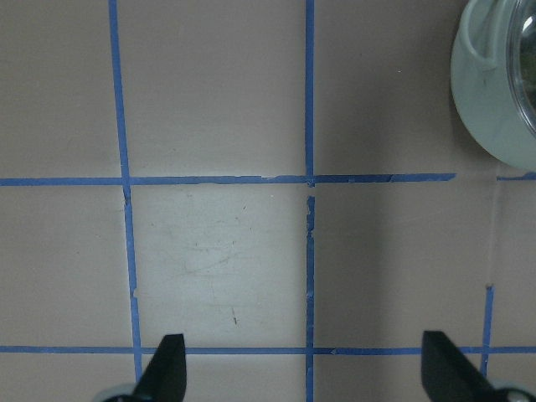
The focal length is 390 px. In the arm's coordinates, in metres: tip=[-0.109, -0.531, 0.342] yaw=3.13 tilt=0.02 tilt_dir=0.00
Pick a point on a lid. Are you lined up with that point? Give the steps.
Lid: pixel (522, 37)
Where the gripper would land: (286, 216)
Gap right in the image ≈ 0.216 m
Gap up in the image ≈ 0.182 m
Image right, in the arm's axes = (cos(yaw), sin(yaw)) = (cos(3.13), sin(3.13)) = (-1.000, 0.012)
Image up, in the arm's axes = (-sin(yaw), cos(yaw)) = (-0.012, -1.000)
Move = gap right · image right + gap up · image up = 0.216 · (-1.000, 0.012) + 0.182 · (-0.012, -1.000) = (-0.218, -0.179) m
Target = tip + move = (-0.109, -0.531) + (-0.218, -0.179) = (-0.327, -0.710) m
Distance to move = √((-0.218)² + (-0.179)²) = 0.282 m
Lined up (within 0.02 m)? 0.282 ≥ 0.02, so no
